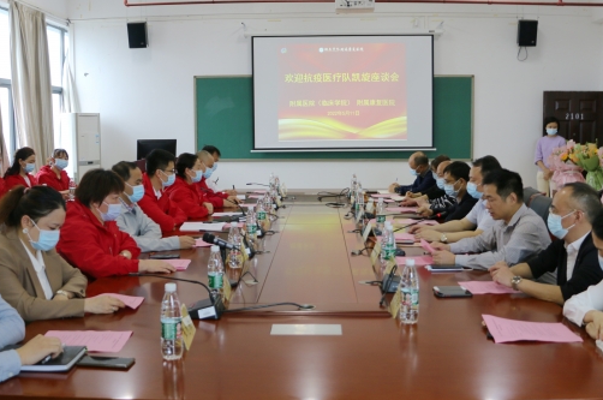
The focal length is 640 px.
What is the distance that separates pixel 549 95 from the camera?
8.93m

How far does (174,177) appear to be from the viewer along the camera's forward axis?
503cm

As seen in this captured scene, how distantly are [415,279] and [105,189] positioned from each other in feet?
5.16

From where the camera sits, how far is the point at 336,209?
5.58 metres

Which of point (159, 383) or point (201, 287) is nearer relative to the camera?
point (159, 383)

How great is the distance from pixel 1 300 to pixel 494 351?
1506 millimetres

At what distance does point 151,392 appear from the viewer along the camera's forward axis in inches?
62.9

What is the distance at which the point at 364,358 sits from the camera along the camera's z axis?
1.82 m

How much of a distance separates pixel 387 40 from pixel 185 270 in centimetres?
659

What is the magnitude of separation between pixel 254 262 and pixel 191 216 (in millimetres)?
1984

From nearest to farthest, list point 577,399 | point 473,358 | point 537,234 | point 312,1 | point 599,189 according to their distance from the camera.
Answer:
point 577,399 < point 473,358 < point 537,234 < point 599,189 < point 312,1

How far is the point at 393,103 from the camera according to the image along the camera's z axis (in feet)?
29.4

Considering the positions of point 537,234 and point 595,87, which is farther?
point 595,87

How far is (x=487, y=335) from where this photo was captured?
6.63 feet

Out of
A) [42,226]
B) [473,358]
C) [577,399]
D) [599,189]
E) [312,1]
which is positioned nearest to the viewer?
[577,399]

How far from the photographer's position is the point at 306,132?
9058 millimetres

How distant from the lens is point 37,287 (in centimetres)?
241

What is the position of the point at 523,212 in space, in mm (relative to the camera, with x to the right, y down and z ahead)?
(1111, 60, 3207)

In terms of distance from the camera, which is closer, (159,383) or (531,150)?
(159,383)

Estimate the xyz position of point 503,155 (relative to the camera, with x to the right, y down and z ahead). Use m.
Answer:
(2.88, -0.63, 9.11)

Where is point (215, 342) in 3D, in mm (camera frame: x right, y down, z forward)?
(-262, 437, 1964)

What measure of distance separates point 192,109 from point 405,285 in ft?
24.1

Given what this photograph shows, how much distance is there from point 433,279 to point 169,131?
23.0ft
